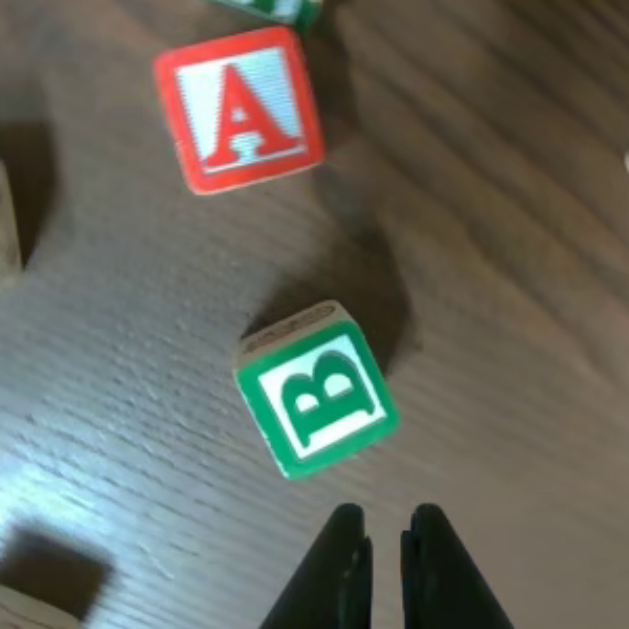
| the red-lettered cube seen at (233, 82) measured width | 30 mm. |
| distance camera to the red-lettered cube seen at (233, 82) | 142 mm. |
